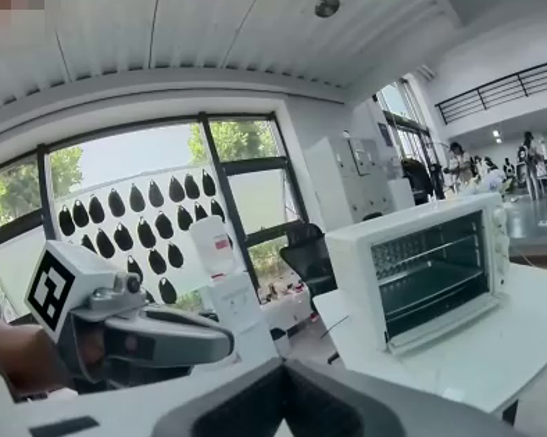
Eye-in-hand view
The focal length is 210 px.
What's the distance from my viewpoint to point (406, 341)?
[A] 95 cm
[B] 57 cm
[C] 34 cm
[C]
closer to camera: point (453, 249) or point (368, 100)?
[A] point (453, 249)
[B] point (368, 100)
[A]
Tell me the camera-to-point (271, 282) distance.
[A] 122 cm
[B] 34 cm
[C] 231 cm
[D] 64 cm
[C]
